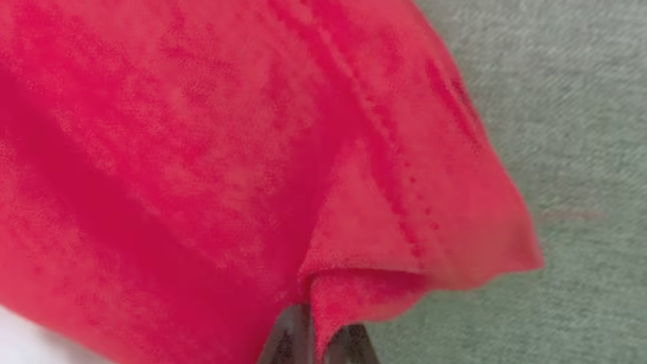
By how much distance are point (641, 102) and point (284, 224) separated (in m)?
0.069

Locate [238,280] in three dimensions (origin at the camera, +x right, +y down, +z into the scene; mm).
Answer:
(-16, 19, 109)

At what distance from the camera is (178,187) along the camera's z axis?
11.1cm

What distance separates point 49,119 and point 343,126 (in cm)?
5.8

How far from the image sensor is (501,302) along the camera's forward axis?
117 mm

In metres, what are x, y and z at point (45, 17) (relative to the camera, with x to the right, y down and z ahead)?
(-0.054, -0.032, 0.114)

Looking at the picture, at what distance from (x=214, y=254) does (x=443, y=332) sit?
4.9 centimetres

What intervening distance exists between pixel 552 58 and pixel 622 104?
15mm

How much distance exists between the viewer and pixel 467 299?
118 millimetres

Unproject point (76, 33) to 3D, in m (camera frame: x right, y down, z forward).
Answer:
(-0.047, -0.028, 0.113)

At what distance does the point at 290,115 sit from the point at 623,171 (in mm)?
63

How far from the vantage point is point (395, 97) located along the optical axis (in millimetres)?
99

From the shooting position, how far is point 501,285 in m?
0.116

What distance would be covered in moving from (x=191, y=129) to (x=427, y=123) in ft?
0.142

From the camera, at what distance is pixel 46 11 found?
11.4 cm

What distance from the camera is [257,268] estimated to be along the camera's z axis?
0.356 feet

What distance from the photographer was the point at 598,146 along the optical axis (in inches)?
4.37

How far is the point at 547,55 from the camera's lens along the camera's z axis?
0.111 m
